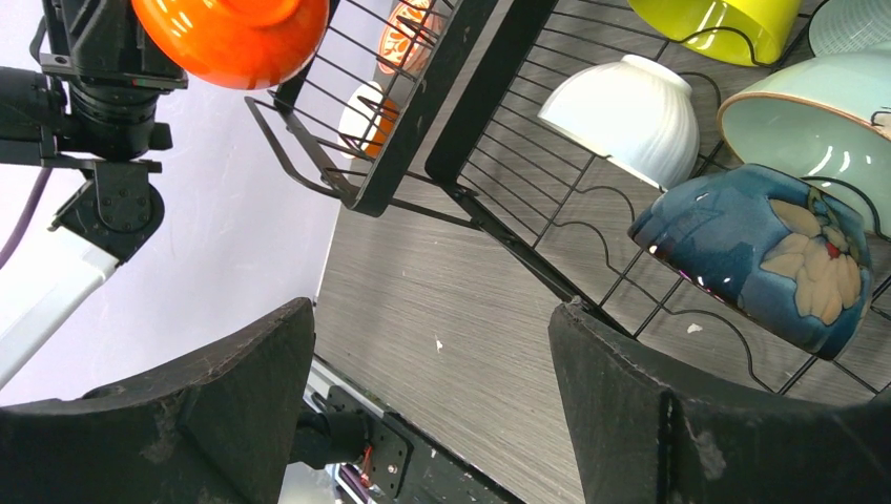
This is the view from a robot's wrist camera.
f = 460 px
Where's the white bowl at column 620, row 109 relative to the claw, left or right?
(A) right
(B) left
(A) right
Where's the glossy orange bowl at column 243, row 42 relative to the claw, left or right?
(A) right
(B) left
(B) left
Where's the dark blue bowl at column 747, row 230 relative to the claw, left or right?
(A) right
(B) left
(A) right
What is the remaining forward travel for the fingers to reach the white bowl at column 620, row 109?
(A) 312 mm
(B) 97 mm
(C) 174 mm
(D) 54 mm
(C) 174 mm
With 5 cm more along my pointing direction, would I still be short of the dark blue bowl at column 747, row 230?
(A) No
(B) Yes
(B) Yes
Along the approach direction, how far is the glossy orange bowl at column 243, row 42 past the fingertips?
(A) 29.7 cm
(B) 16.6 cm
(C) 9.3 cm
(B) 16.6 cm
